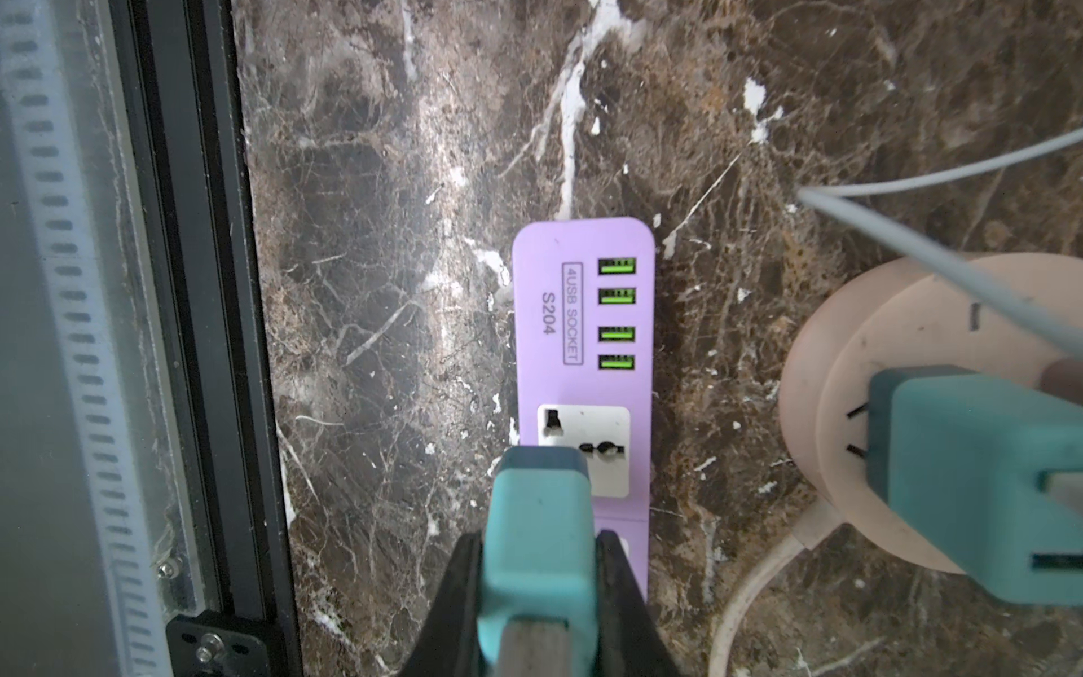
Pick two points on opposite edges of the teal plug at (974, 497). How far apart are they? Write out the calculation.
Real size ≈ 4.9 cm
Edge pixels: (974, 372), (974, 579)
Apparent size = 579 - 372 = 207 px
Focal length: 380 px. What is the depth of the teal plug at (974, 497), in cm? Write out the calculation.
Depth = focal length * real size / apparent size = 380 * 4.9 / 207 = 9.0 cm
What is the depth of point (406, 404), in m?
0.185
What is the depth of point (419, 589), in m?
0.203
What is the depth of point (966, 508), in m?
0.089
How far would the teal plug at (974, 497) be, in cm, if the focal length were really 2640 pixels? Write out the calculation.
Depth = focal length * real size / apparent size = 2640 * 4.9 / 207 = 62.5 cm
